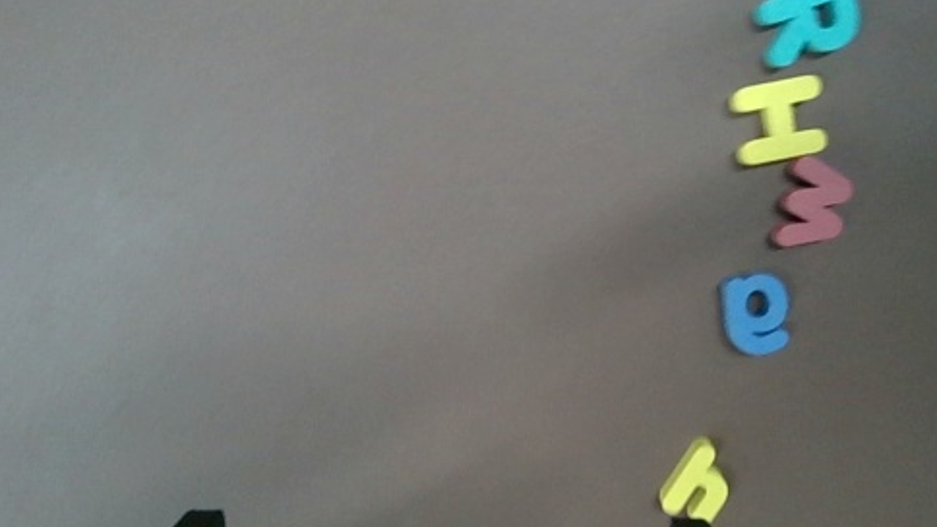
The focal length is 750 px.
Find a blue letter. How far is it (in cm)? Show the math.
Pixel: (754, 301)
Endpoints: (752, 274), (760, 355)
Span in the image = sqrt((760 - 752)^2 + (355 - 274)^2) = 81 px
Actual span: about 3.3 cm
Depth = focal length * actual span / span in the image = 750 * 3.3 / 81 = 30.6 cm
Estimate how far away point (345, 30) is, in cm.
28.4
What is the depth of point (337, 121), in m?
0.291
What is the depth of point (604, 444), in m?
0.318
